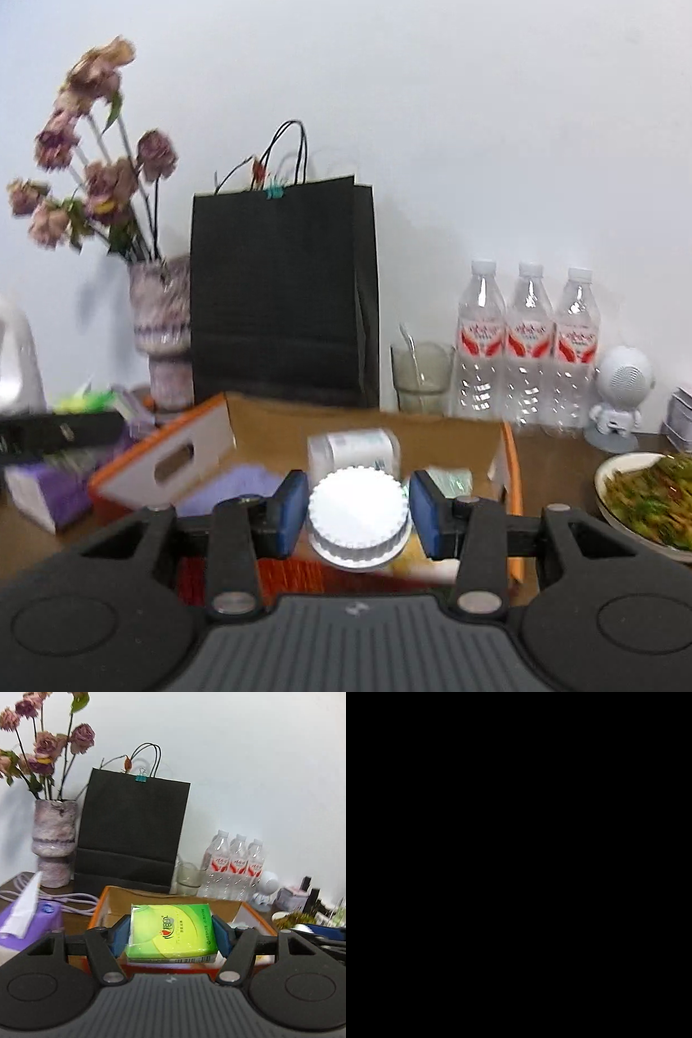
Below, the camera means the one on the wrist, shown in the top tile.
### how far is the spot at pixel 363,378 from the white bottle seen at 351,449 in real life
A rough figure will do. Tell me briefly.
Roughly 0.16 m in a straight line.

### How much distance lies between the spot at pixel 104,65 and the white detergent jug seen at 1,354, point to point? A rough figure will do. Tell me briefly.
Estimated: 0.39 m.

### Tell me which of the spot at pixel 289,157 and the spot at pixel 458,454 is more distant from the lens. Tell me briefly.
The spot at pixel 289,157 is further.

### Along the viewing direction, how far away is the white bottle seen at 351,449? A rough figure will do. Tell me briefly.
It's roughly 0.37 m from the lens.

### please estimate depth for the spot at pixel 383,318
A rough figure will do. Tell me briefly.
That's 0.61 m.

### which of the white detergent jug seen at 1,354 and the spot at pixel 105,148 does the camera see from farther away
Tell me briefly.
The spot at pixel 105,148 is further.

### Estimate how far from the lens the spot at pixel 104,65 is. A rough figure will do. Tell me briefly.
I'd estimate 0.34 m.

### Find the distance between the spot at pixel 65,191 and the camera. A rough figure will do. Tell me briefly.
Somewhere near 0.78 m.

